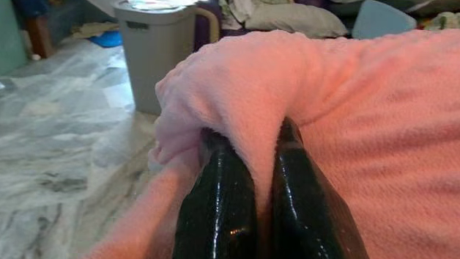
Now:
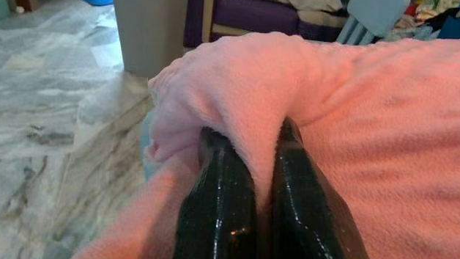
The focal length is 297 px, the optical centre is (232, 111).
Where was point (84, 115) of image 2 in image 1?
[97, 158]
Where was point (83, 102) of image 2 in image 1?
[96, 145]
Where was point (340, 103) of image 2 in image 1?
moved
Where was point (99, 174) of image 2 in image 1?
[113, 220]
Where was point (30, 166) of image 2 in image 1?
[45, 215]
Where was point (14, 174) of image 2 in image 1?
[29, 225]
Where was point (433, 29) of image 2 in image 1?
hidden
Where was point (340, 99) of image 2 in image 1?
moved
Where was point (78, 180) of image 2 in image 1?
[92, 227]
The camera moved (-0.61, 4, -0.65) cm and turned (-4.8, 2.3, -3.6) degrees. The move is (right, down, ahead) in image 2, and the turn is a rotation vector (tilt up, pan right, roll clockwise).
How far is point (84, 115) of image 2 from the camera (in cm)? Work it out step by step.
Same point in image 1: (97, 158)
Lens distortion: small
With the camera's turn undone = (97, 158) rotated by (4.8, -2.3, 3.6) degrees = (82, 124)
Parallax in y = 124 − 115 = 9 px, too small to triangulate
Depth by eye ≈ 121.8 cm
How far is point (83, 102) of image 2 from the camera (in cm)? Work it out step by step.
Same point in image 1: (96, 145)
Lens distortion: small
With the camera's turn undone = (96, 145) rotated by (4.8, -2.3, 3.6) degrees = (81, 111)
Parallax in y = 111 − 102 = 9 px, too small to triangulate
Depth by eye ≈ 127.9 cm
